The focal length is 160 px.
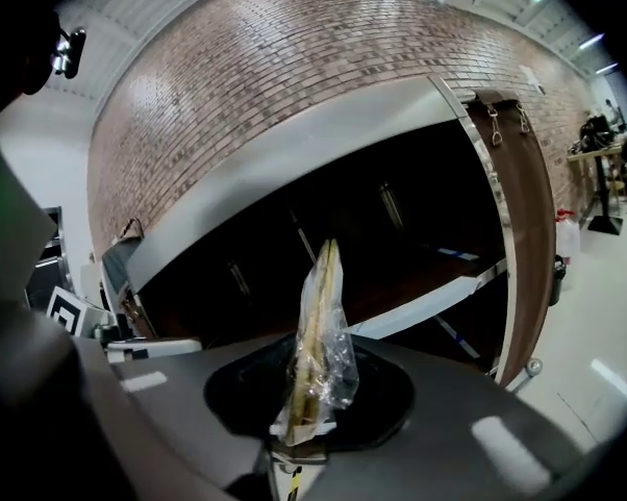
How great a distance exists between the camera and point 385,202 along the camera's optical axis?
566mm

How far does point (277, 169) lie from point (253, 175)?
0.03m

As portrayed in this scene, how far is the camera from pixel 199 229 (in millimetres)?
209

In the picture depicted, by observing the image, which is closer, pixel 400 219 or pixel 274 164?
pixel 274 164

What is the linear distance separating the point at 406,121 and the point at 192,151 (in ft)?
3.66

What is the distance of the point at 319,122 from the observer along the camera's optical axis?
0.546ft

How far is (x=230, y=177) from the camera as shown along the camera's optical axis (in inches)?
7.45

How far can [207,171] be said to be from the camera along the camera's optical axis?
734 mm

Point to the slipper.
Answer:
(317, 335)

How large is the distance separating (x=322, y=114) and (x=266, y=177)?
10.9cm

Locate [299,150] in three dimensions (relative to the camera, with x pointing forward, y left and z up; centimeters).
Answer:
(17.5, 1.7, 12.2)

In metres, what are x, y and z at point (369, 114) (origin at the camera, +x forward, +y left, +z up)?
(0.157, -0.069, 0.173)

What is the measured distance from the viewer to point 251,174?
186mm

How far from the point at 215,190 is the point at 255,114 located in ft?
2.58

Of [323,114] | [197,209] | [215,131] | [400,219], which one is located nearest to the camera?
[323,114]

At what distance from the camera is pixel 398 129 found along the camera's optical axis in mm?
155

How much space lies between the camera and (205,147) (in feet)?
2.34

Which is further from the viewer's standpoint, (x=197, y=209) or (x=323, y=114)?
(x=197, y=209)
